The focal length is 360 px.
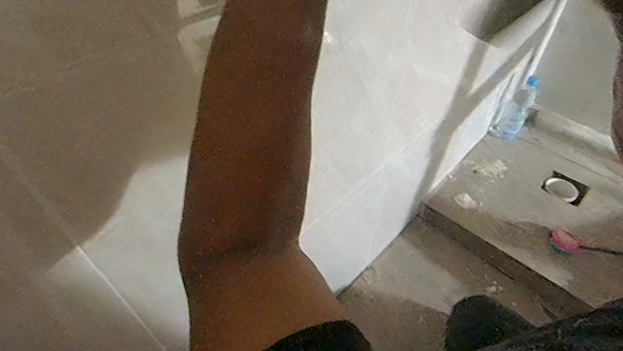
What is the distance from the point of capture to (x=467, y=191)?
111.2 cm

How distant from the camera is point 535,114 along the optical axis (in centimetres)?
133.7

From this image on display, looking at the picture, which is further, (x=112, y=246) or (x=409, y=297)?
(x=409, y=297)

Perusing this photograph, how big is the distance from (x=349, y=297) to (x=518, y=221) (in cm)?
54.5

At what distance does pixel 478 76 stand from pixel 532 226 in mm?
527

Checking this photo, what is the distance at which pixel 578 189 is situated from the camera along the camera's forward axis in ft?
3.696

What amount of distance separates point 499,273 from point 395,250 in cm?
29.7

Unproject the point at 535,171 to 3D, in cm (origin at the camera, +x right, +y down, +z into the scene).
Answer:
(73.7, -1.3, 117.9)

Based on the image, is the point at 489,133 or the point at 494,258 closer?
the point at 494,258

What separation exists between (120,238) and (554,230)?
3.608 ft

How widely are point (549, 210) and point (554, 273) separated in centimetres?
22.8

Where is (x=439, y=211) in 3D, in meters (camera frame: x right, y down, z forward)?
(0.375, 0.105, 1.051)

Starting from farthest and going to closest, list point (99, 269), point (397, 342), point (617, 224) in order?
point (617, 224), point (397, 342), point (99, 269)

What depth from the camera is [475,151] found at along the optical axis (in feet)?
4.002

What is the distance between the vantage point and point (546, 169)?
118.3 cm

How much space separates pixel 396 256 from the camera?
40.93 inches

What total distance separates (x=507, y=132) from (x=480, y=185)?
0.283 metres

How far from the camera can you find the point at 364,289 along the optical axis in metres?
0.948

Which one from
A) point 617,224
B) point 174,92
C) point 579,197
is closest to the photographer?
point 174,92

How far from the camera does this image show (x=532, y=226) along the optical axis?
1.031 m

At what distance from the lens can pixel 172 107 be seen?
0.314 metres

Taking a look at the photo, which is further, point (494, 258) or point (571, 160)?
point (571, 160)

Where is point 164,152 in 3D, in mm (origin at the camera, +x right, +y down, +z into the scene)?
(-136, -22, 334)
